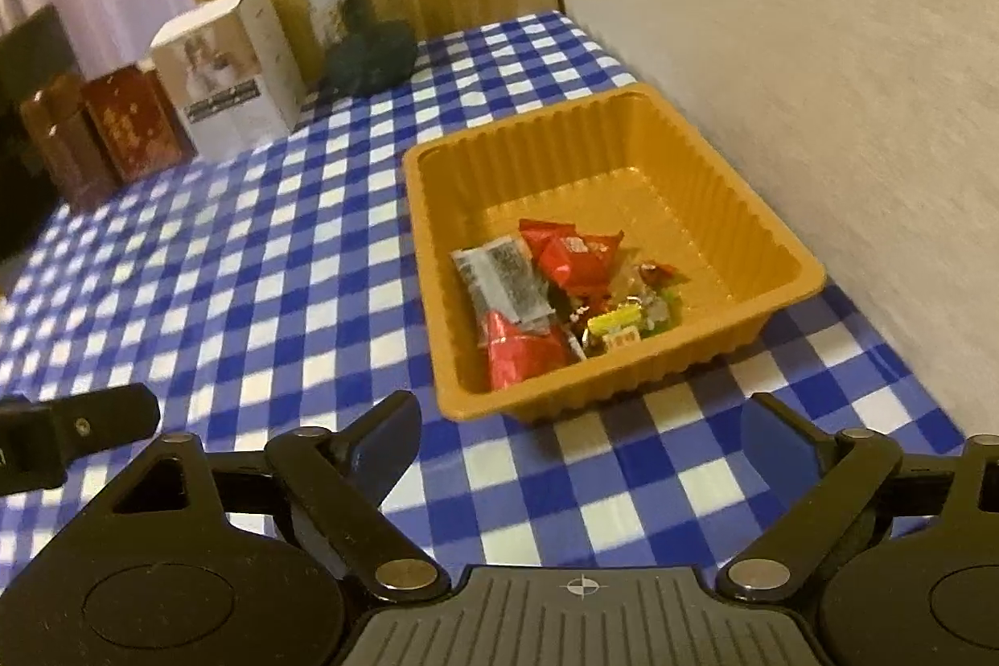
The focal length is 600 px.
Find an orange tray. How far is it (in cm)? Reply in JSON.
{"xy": [607, 162], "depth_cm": 51.1}
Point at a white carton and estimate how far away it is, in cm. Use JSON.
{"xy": [223, 61], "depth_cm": 59.0}
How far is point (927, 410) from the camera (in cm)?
30.3
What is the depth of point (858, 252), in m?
0.359
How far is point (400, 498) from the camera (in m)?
0.315
